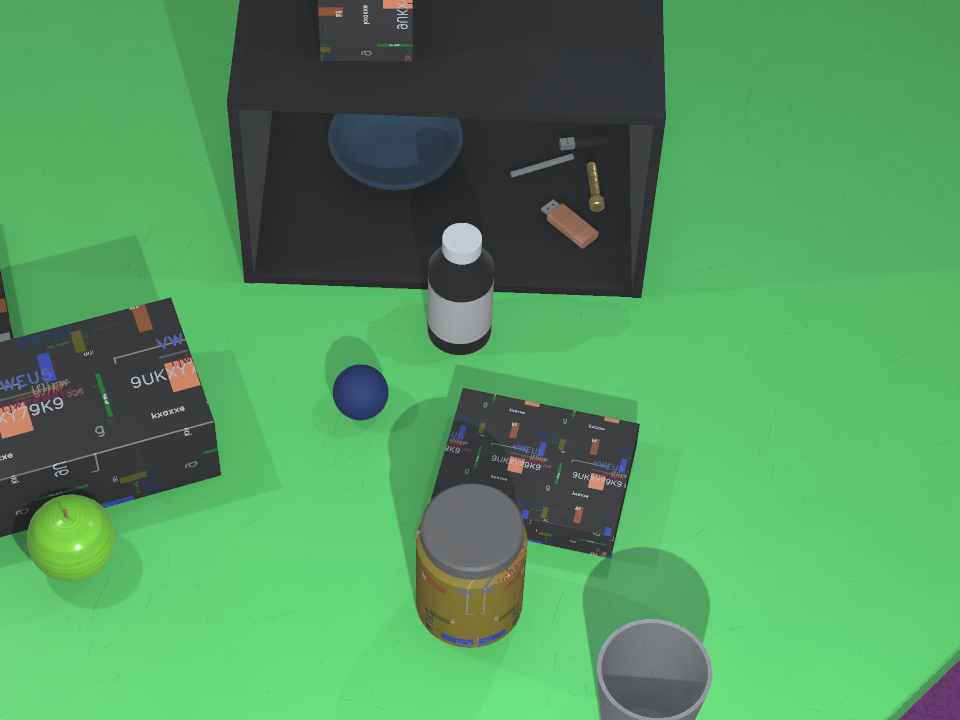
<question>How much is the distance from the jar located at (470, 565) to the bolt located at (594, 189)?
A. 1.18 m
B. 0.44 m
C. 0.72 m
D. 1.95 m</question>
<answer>B. 0.44 m</answer>
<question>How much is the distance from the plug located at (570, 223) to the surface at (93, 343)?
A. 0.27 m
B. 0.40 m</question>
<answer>B. 0.40 m</answer>
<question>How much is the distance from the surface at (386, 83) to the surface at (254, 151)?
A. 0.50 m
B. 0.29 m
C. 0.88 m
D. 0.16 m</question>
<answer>D. 0.16 m</answer>
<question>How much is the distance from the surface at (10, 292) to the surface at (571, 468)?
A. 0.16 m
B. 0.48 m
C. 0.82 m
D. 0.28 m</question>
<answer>B. 0.48 m</answer>
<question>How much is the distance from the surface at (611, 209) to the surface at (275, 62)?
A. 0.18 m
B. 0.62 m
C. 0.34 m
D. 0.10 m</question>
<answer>C. 0.34 m</answer>
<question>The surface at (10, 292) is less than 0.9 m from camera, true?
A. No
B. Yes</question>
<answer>A. No</answer>
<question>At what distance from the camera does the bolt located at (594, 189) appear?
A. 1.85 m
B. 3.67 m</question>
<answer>A. 1.85 m</answer>
